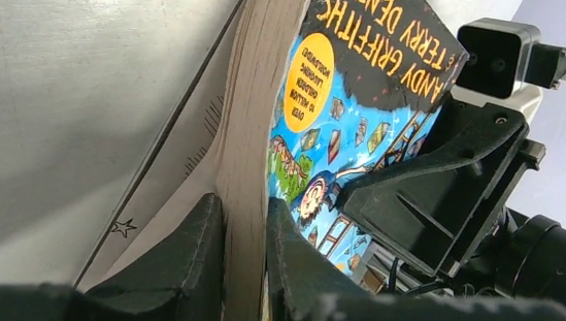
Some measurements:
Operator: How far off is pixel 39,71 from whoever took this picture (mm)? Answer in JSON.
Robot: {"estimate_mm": 104}
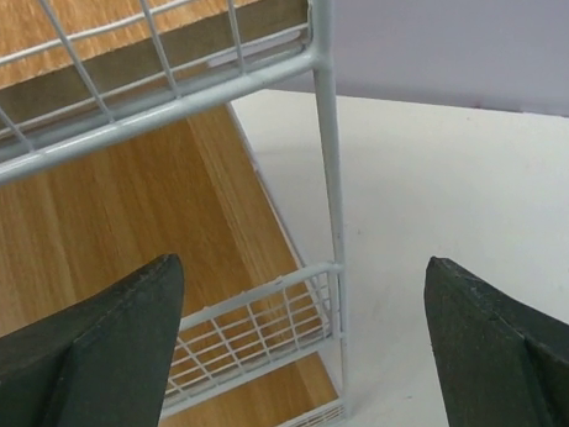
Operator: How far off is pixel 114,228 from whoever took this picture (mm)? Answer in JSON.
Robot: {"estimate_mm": 262}
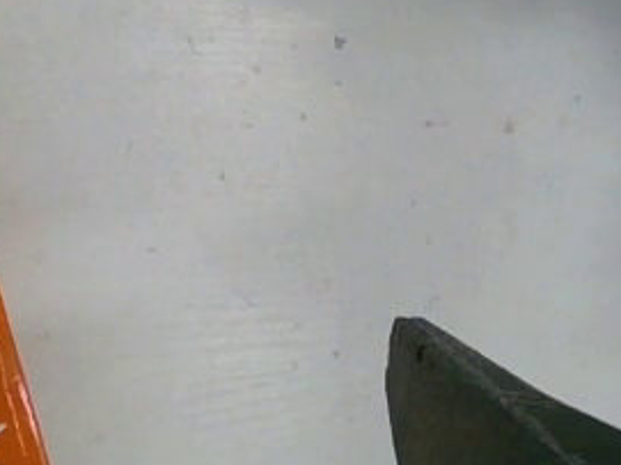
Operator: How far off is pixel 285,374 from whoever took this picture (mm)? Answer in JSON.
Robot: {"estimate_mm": 365}
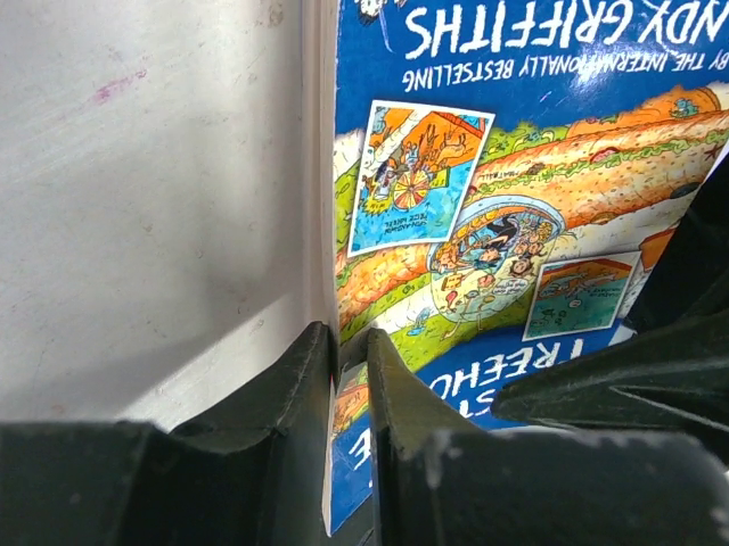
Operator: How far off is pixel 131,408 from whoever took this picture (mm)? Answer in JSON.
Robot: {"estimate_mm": 135}
